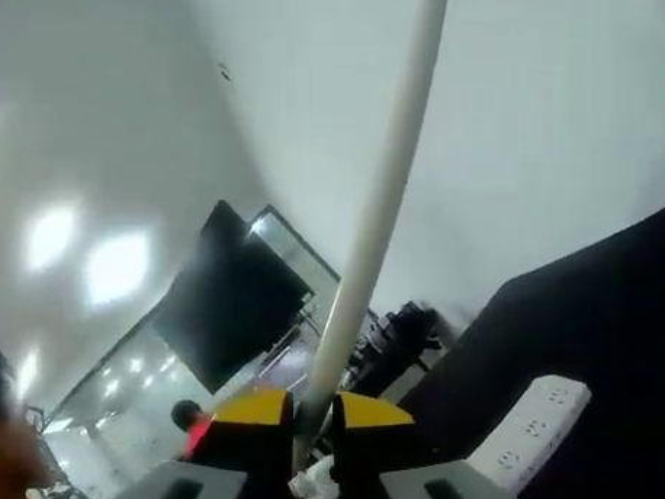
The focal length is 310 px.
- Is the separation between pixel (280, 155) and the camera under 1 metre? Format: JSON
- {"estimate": false}
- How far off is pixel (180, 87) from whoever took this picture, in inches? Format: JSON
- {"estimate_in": 57.7}
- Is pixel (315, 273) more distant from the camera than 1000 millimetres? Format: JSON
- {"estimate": true}
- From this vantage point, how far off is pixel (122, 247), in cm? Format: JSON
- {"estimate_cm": 195.7}
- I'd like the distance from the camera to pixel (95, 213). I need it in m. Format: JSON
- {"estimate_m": 1.598}
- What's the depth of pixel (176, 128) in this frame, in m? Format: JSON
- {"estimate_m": 1.648}
